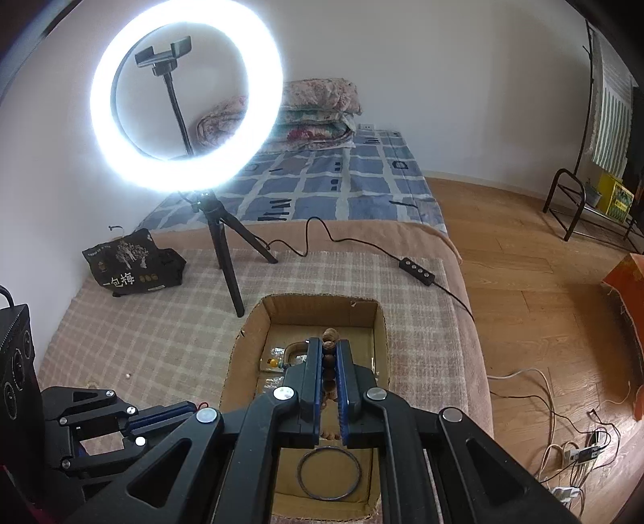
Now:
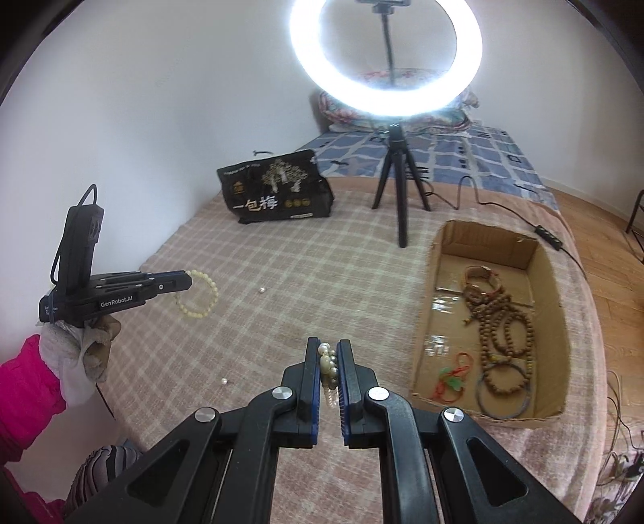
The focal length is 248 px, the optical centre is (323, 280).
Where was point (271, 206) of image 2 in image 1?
[130, 281]
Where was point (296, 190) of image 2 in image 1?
[144, 266]
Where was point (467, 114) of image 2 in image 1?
[348, 124]
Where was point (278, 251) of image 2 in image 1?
[137, 332]
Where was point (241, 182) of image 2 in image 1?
[102, 262]
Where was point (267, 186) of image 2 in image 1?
[122, 263]
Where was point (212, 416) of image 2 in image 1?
on the gripper
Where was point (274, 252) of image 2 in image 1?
[135, 333]
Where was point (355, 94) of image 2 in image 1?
[156, 175]
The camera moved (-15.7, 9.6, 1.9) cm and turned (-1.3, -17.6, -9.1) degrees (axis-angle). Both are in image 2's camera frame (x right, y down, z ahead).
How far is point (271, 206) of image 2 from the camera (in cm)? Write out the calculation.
Match in image 1: (130, 281)
Lens distortion: too large to triangulate
Depth ≈ 50.8 cm
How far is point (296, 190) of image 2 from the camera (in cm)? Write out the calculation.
Match in image 1: (144, 266)
Lens distortion: too large to triangulate
Depth ≈ 47.0 cm
